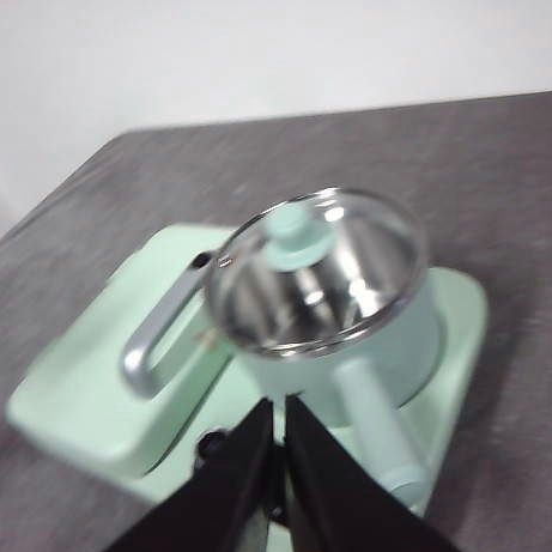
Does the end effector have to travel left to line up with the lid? No.
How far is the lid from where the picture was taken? Estimated at 38.5 centimeters.
